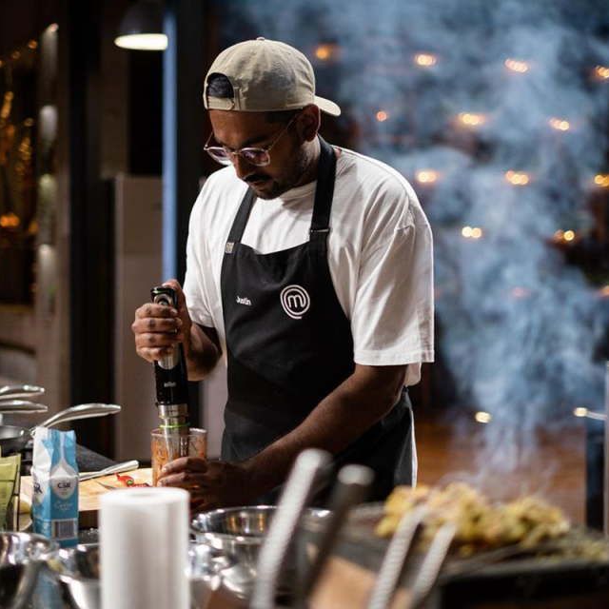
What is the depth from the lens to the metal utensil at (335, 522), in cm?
80.1
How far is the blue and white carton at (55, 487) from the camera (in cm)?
169.7
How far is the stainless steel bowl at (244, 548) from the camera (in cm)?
146.5
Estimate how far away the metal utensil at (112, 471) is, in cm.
213.3
